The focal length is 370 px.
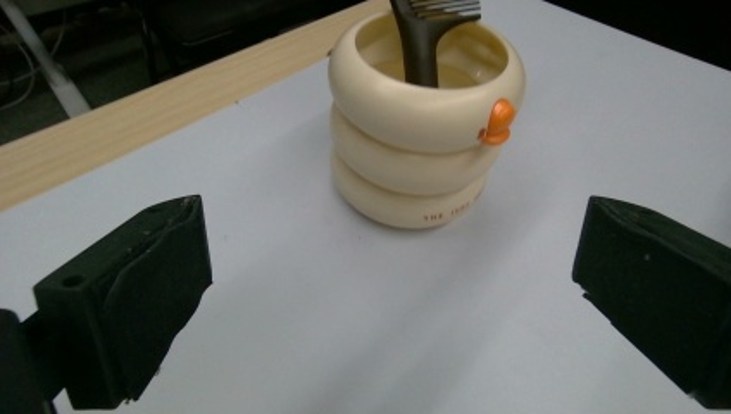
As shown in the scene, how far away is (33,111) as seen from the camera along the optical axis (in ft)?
4.10

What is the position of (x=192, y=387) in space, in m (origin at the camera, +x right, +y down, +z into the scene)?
(-0.079, 0.084, 0.171)

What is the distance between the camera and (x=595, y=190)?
0.27 m

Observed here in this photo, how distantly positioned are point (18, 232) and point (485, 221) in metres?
0.28

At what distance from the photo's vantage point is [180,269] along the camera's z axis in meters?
0.08

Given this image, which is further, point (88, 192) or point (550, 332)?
point (88, 192)

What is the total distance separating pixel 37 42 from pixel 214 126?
4.411 ft

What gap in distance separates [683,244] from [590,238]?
0.059ft

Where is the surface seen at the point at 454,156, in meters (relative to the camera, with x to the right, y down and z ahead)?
(0.044, -0.024, 0.182)

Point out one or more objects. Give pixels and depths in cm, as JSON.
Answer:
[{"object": "small orange knob", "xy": [499, 121], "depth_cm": 16.8}]

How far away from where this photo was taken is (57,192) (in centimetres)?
23.8

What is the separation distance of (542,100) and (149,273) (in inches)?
13.71

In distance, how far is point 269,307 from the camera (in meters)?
0.20

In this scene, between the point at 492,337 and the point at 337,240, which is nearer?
the point at 492,337

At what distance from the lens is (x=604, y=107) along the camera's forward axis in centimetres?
33.3

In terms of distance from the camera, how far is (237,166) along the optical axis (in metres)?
0.26

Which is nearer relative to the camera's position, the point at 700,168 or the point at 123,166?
the point at 123,166

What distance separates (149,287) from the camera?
2.72 inches
